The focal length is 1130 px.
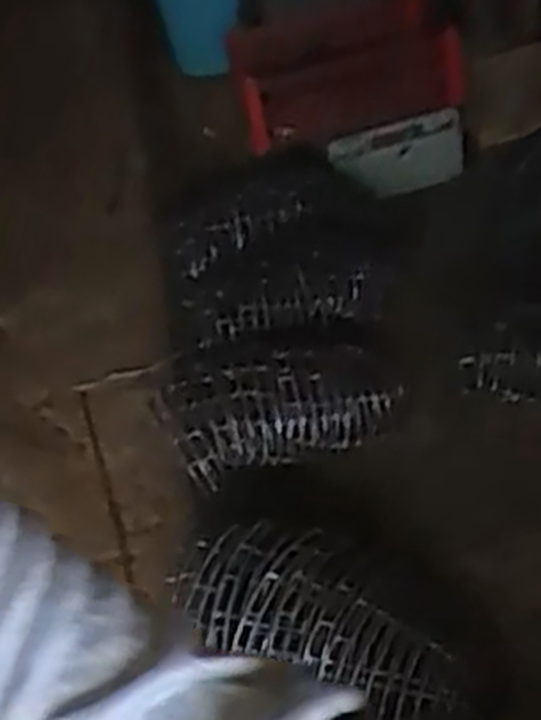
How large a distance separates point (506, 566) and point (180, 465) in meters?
0.569

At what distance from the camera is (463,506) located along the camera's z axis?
76.58 inches

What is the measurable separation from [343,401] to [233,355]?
21.2 cm

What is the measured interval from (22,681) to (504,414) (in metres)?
1.779

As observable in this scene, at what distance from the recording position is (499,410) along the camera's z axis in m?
1.990

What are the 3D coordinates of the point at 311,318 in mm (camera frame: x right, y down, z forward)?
(77, -74, 2193)

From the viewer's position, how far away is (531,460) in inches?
75.45

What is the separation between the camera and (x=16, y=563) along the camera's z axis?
28.6 cm

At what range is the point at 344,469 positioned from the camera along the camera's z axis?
195.5 cm

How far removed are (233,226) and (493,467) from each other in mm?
817

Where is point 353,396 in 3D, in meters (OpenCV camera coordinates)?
(0.140, 0.064, 1.920)

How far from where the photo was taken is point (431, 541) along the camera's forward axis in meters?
1.820

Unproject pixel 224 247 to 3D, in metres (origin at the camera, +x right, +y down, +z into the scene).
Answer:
(-0.097, -0.227, 2.417)

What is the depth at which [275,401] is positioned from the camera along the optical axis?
1.923 m

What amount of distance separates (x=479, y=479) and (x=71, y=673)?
5.654 feet

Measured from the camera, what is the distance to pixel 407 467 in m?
1.921

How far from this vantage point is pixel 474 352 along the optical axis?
211.0 centimetres
